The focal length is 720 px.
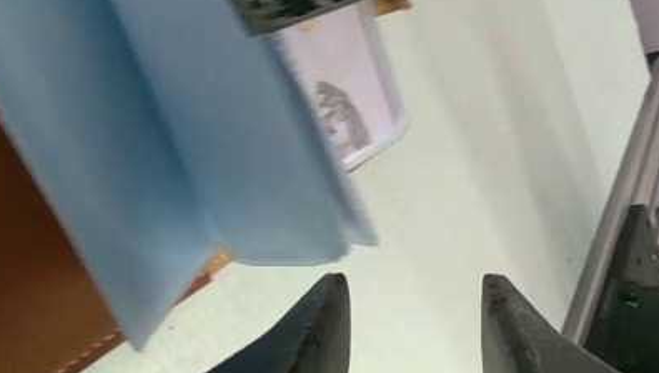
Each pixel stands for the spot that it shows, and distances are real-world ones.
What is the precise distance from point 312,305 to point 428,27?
185mm

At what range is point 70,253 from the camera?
0.497 ft

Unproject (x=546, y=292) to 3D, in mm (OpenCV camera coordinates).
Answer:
(108, 53, 344)

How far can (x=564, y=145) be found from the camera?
0.387 m

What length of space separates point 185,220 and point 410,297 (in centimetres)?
11.7

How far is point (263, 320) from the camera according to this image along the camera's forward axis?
0.195 metres

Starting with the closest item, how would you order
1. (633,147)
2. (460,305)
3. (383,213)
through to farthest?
(383,213) → (460,305) → (633,147)

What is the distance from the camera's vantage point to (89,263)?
0.130m

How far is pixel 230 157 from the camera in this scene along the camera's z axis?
0.149 m

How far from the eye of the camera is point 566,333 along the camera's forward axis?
0.358 metres

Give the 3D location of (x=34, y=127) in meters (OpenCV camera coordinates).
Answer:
(-0.050, -0.010, 0.130)

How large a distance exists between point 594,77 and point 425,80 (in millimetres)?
214

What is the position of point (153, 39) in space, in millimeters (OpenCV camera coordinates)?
(-34, -29, 149)

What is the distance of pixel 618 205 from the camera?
43.9cm

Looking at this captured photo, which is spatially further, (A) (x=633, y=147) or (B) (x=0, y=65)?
(A) (x=633, y=147)

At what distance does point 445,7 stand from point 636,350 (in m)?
0.216

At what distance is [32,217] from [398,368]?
0.446ft

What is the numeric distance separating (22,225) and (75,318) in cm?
2.1

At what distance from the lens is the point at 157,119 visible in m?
0.154

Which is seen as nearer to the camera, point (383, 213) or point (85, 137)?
point (85, 137)

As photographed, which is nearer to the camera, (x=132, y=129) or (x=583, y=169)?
(x=132, y=129)

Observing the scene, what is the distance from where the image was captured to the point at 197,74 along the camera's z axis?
0.146 m

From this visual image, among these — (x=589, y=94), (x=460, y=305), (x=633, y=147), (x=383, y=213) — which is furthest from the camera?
(x=633, y=147)
